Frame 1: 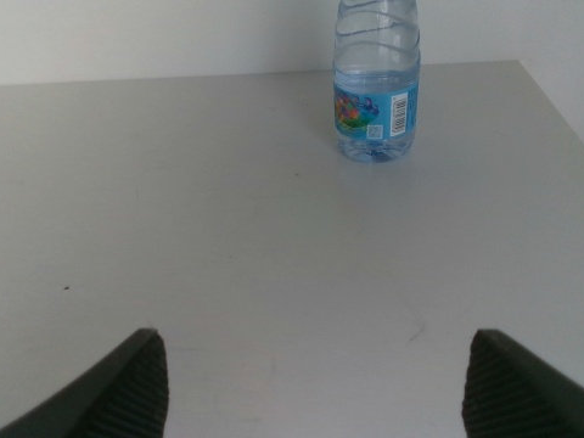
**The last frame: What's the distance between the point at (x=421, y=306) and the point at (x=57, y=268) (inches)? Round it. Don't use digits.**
Nine inches

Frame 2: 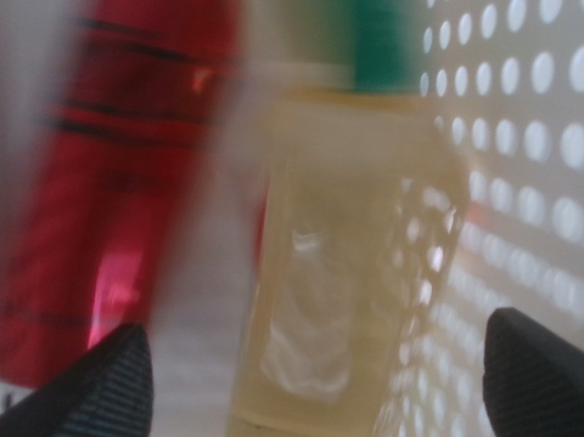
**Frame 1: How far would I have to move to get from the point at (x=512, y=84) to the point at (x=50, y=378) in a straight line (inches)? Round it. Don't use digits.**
Nineteen inches

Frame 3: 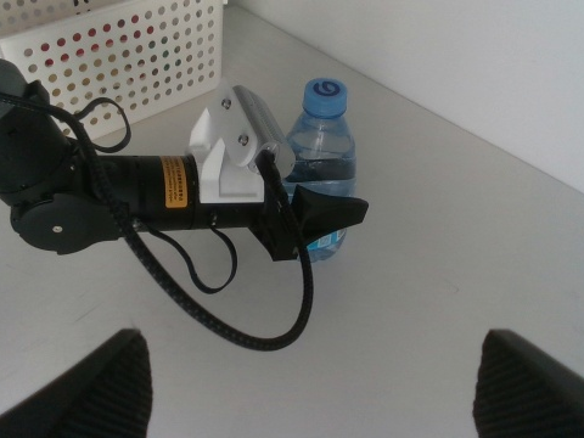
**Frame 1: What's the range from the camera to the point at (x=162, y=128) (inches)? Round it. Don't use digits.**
Twenty-one inches

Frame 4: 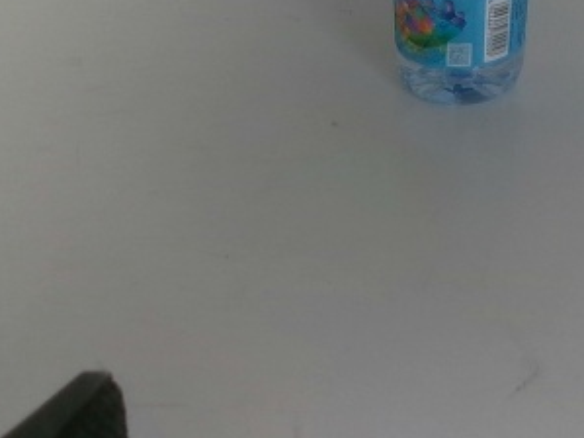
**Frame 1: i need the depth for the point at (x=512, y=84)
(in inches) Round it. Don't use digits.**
Twenty-two inches

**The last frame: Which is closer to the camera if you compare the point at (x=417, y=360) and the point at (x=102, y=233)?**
The point at (x=417, y=360)

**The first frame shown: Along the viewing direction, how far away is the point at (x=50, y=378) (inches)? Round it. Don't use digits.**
Twelve inches

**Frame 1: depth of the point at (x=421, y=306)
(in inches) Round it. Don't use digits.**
Thirteen inches

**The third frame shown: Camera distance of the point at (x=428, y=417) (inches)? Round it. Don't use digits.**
Sixteen inches

